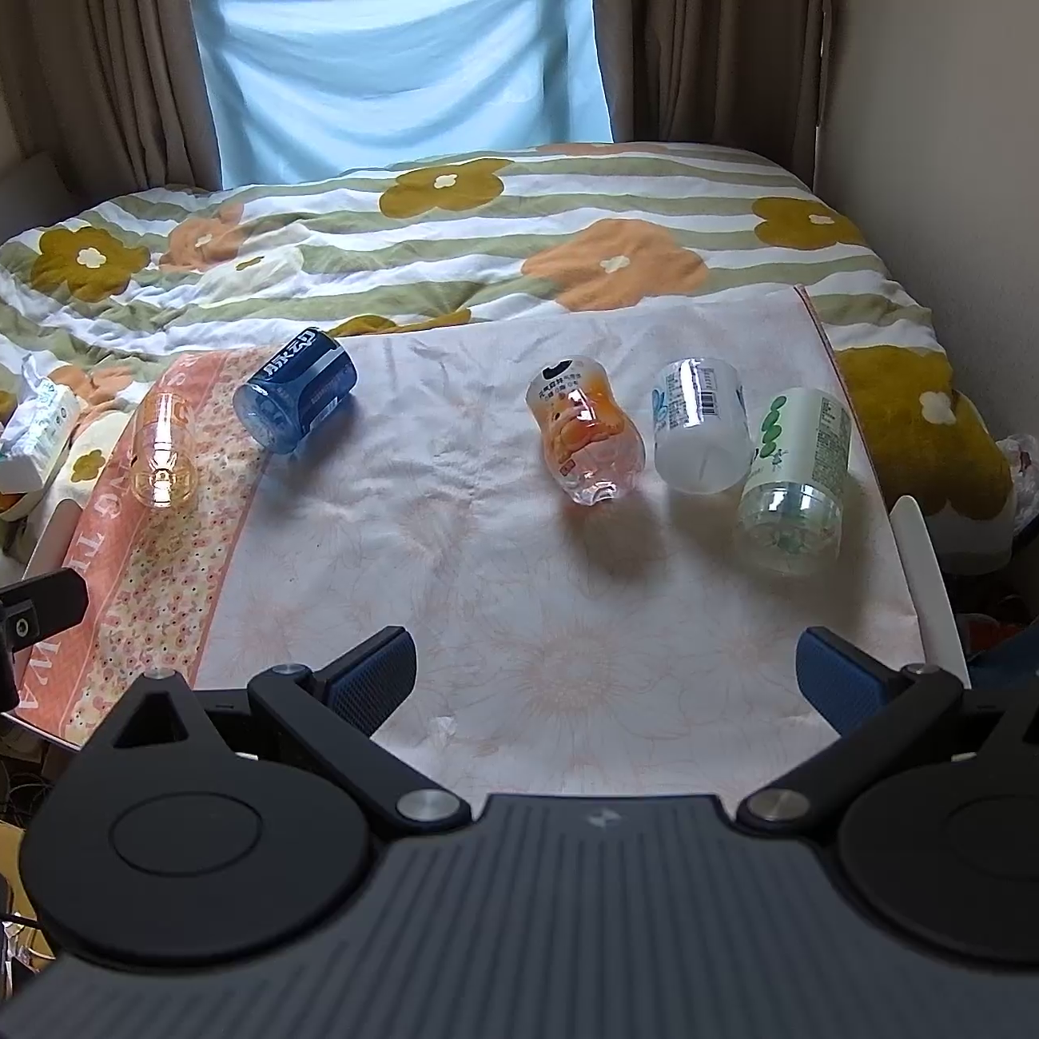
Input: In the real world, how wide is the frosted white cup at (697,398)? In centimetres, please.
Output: roughly 5.6 centimeters
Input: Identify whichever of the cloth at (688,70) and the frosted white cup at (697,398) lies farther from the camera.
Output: the cloth
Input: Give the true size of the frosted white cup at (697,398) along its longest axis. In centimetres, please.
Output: roughly 8.8 centimeters
